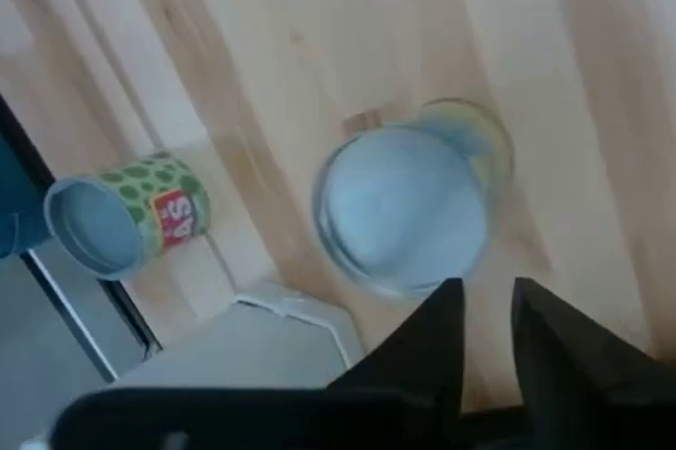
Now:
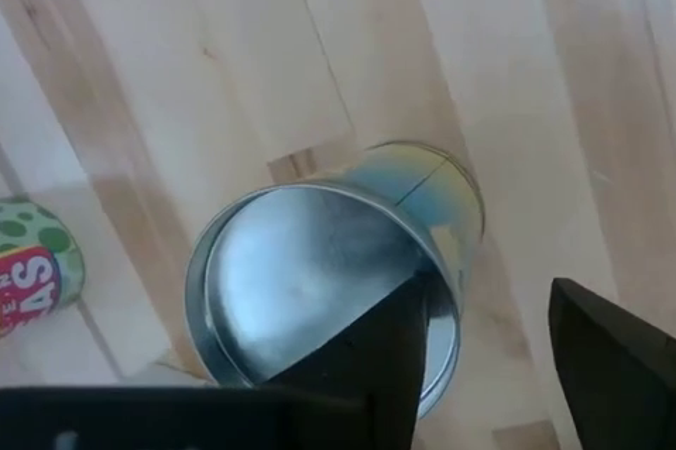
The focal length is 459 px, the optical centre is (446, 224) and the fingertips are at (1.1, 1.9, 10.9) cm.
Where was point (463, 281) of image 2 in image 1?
[492, 197]
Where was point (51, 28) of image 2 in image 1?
[181, 23]
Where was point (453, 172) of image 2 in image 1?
[487, 119]
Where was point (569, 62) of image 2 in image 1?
[576, 32]
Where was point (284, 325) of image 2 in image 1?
[375, 229]
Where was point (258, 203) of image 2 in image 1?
[356, 144]
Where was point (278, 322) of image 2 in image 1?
[371, 227]
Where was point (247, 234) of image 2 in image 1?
[349, 166]
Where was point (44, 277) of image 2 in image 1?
[186, 212]
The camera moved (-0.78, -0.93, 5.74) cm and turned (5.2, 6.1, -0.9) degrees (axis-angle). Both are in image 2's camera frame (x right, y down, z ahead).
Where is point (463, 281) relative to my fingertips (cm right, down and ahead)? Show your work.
Match in image 1: (492, 197)
Lens distortion: small
Without the rotation = (492, 197) rotated by (-5.2, -6.1, 0.9) degrees = (443, 239)
Disparity in y = 239 - 281 = -42 px
Pixels from centre = 239 - 224 = 15 px
Depth = (focal length * move down - pixels from centre * move ahead) / disparity = (459 * (-0.93) - 15 * 5.74) / (-42) = (-426.87 - 86.1) / (-42) = -512.97 / (-42) = 12.2 cm
Right of the camera = (x - centre x) * depth / focal length = (463 - 446) * 12.2 / 459 = 0.5 cm
Down from the camera = (y - centre y) * depth / focal length = (281 - 224) * 12.2 / 459 = 1.5 cm
Offset = (right, down, depth) - fingertips = (0.5, 1.5, 12.2) - (1.1, 1.9, 10.9) = (-0.6, -0.4, 1.3) cm
Would the fingertips close on that exact spot? maybe
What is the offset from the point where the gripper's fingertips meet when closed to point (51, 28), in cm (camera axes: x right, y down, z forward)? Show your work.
Match in image 1: (181, 23)
Lens distortion: small
Without the rotation = (181, 23) rotated by (-5.2, -6.1, 0.9) degrees = (126, 54)
Disparity in x = 126 - 51 = 75 px
Pixels from centre = 126 - 446 = -320 px
Depth = (focal length * move right - pixels from centre * move ahead) / disparity = (459 * (-0.78) - (-320) * 5.74) / 75 = (-358.02 - (-1836.8)) / 75 = 1478.78 / 75 = 19.7 cm
Right of the camera ~ -17.2 cm
Down from the camera ~ -8.5 cm
Offset = (right, down, depth) - fingertips = (-17.2, -8.5, 19.7) - (1.1, 1.9, 10.9) = (-18.3, -10.4, 8.8) cm
Would the fingertips close on that exact spot? no
